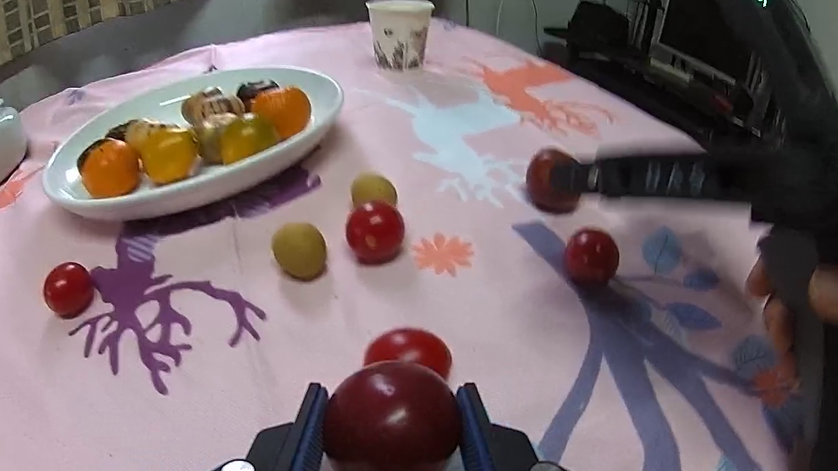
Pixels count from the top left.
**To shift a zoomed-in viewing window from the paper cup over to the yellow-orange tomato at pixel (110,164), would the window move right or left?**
Left

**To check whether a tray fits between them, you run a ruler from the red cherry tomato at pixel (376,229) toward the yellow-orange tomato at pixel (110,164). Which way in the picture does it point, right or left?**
Left

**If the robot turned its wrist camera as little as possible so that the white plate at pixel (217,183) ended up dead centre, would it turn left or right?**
Left

